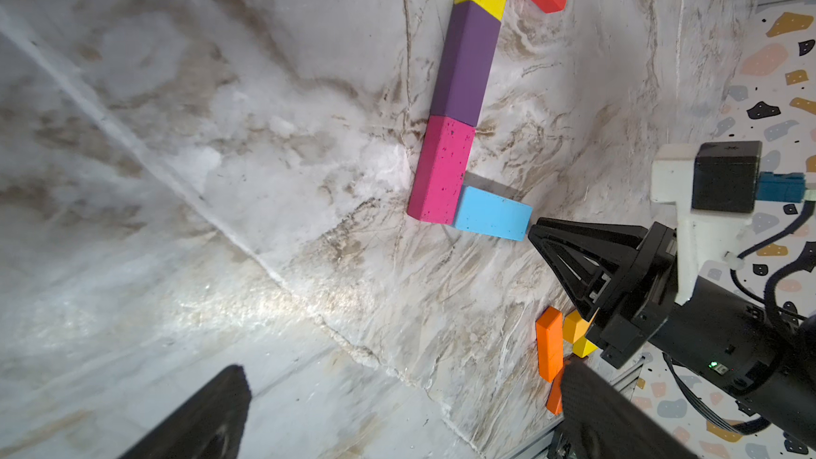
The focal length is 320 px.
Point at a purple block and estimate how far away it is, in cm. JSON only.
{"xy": [474, 27], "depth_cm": 18.2}
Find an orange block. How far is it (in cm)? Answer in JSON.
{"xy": [549, 326], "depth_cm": 33.5}
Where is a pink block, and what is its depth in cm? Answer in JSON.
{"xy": [439, 170], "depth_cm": 19.1}
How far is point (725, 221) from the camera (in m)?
0.17
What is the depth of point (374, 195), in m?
0.18
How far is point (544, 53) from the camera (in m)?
0.25
